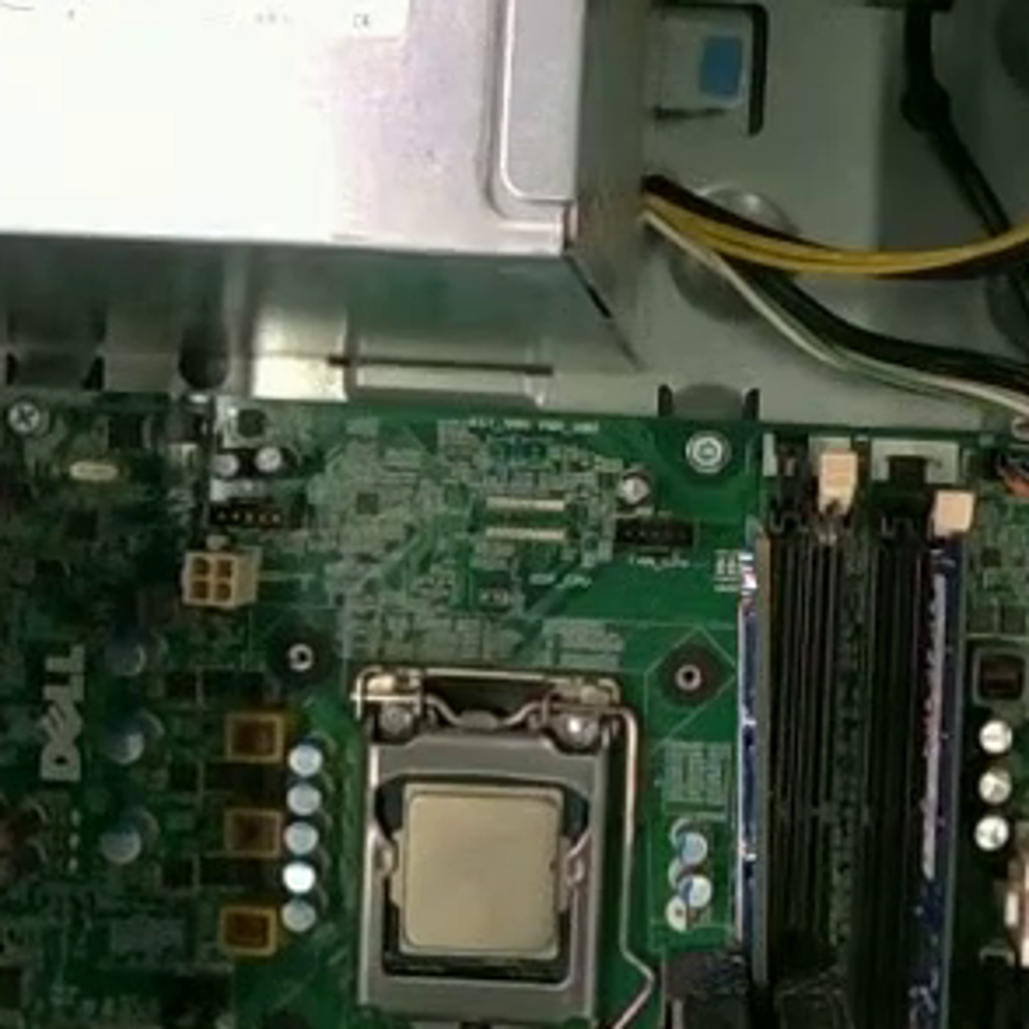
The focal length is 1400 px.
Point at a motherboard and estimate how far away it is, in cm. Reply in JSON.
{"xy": [341, 747], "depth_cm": 26.5}
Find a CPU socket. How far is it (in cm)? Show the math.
Location: (488, 796)
Edges: (479, 1022), (497, 672)
Span in pixels = sqrt((497 - 479)^2 + (1022 - 672)^2) = 350 px
Physical span ≈ 6.6 cm
Distance = focal length * physical span / span in pixels = 1400 * 6.6 / 350 = 26.4 cm
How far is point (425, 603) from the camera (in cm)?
26.6
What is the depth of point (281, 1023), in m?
0.265
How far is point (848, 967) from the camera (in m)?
0.260
